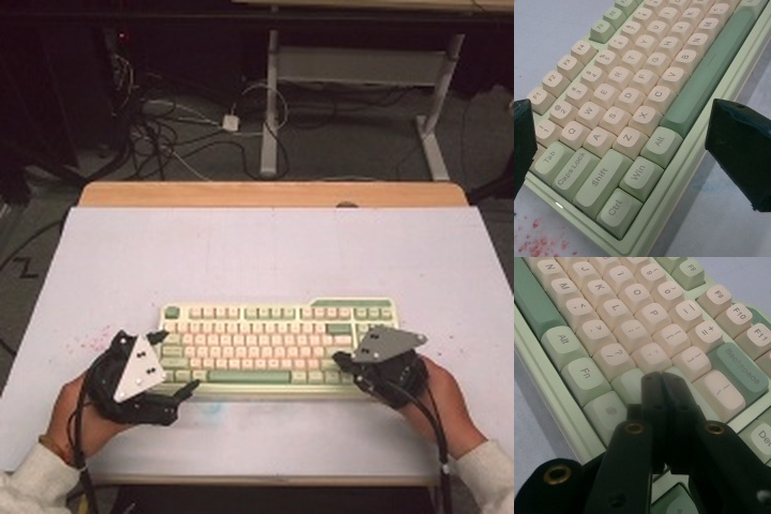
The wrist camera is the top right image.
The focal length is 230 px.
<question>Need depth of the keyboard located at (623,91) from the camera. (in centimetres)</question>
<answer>16.7 centimetres</answer>
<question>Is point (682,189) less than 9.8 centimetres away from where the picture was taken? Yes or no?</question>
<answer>no</answer>
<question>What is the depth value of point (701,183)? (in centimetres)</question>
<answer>15.4 centimetres</answer>
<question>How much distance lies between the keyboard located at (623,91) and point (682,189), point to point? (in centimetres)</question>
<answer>7.7 centimetres</answer>
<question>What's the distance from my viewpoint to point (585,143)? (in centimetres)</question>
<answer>15.1 centimetres</answer>
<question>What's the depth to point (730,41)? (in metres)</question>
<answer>0.176 metres</answer>
